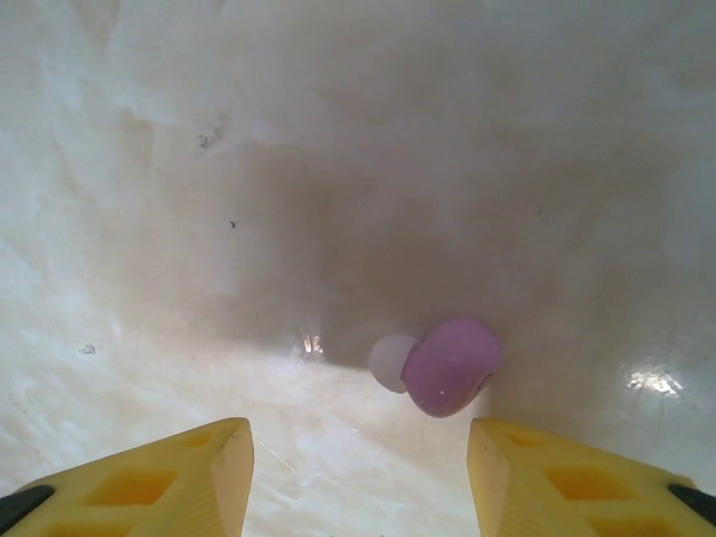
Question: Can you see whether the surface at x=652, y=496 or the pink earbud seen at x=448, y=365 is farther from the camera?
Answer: the pink earbud seen at x=448, y=365

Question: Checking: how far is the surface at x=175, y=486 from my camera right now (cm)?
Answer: around 6.4 cm

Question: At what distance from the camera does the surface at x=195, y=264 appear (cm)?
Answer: around 11.2 cm

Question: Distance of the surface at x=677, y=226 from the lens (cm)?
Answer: around 7.5 cm

